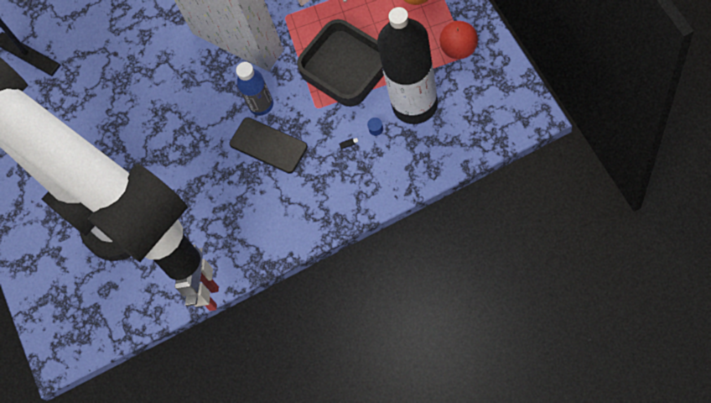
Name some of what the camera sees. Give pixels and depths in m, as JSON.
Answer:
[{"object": "bottle", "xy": [407, 68], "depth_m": 1.784}, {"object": "tray", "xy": [342, 63], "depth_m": 2.047}]

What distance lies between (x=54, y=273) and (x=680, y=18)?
3.991 ft

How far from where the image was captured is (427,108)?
1.939 metres

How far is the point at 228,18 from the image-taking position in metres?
1.936

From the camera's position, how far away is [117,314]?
6.301ft

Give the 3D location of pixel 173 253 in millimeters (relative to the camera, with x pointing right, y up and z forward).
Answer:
(-276, -78, 1600)

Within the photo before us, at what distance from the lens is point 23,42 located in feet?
7.136

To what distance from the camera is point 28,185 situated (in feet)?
6.718

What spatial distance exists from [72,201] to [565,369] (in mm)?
1228

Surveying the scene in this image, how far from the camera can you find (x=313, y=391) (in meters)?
2.497

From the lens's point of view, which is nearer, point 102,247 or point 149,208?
point 149,208

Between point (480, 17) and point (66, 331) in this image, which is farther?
point (480, 17)

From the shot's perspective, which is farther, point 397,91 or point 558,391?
point 558,391

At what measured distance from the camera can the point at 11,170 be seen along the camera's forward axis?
2065mm

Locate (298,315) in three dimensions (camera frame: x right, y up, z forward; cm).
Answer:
(-14.0, -27.7, 257.3)

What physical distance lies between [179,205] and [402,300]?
1.099 metres

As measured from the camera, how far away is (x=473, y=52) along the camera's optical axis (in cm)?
199.3

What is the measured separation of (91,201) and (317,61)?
0.671m
